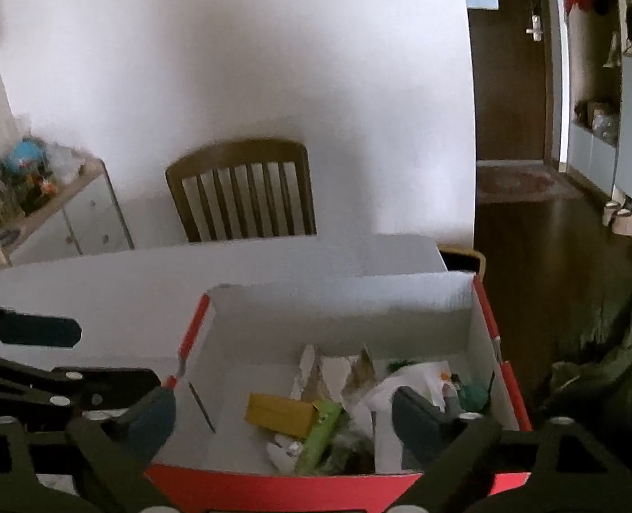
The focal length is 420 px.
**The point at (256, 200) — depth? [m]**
1.39

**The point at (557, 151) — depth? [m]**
2.71

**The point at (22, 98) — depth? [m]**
1.28

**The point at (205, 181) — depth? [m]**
1.37

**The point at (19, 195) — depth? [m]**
1.20

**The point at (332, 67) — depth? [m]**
1.29

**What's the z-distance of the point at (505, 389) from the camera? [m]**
0.30

